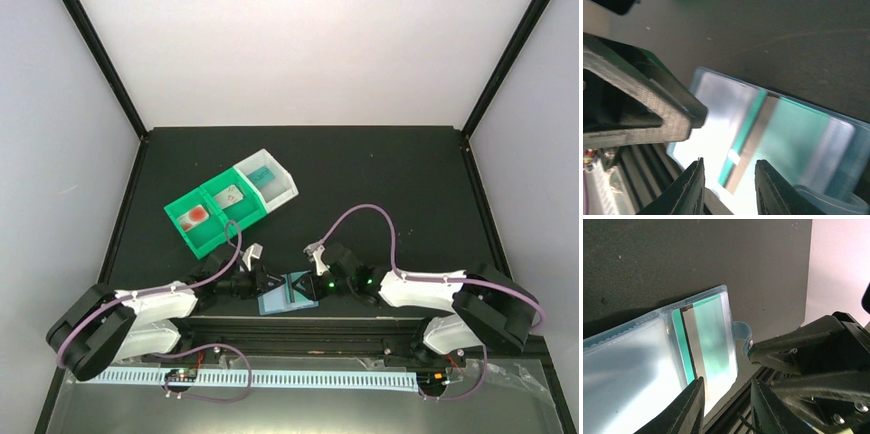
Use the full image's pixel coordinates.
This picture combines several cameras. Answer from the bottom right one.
hand move to the teal credit card seen at column 710, row 338: 15 mm left, then 1 mm up, then 55 mm forward
